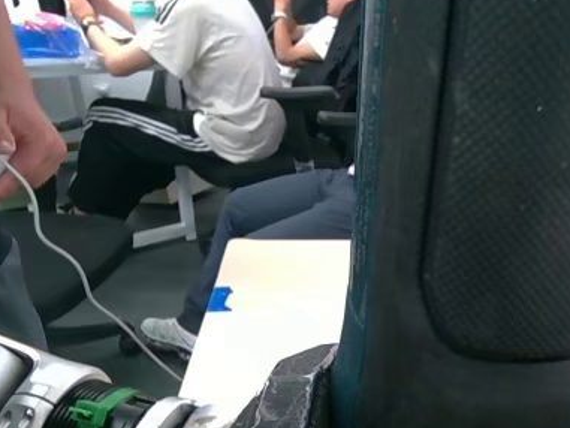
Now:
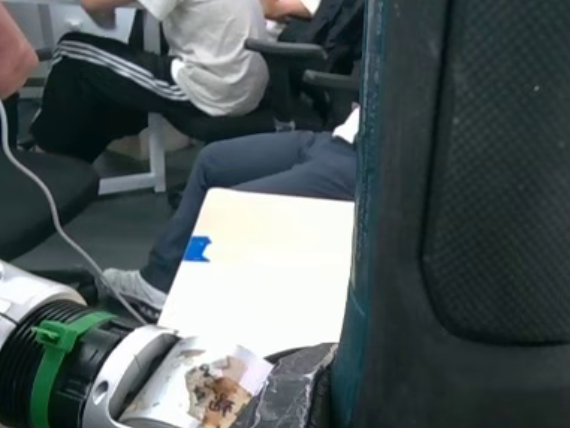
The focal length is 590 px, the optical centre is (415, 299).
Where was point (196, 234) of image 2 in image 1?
[218, 284]
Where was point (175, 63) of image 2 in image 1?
[197, 117]
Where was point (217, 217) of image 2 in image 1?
[238, 267]
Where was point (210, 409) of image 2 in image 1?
out of view
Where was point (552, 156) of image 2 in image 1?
on the gripper
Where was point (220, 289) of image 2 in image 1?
[242, 336]
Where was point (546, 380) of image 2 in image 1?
on the gripper
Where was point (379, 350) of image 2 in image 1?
on the gripper
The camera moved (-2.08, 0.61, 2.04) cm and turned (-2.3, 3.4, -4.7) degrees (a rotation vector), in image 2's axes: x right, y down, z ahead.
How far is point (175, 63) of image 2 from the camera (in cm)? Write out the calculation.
Same point in image 1: (197, 117)
Lens distortion: small
Without the rotation = (197, 117) rotated by (2.3, -3.4, 4.7) degrees = (170, 67)
Parallax in x = 170 − 175 = -5 px, too small to triangulate
Depth by eye ≈ 190.5 cm
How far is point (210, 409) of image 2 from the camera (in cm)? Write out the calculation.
Same point in image 1: out of view, so can't triangulate
Depth by eye ≈ 22.0 cm
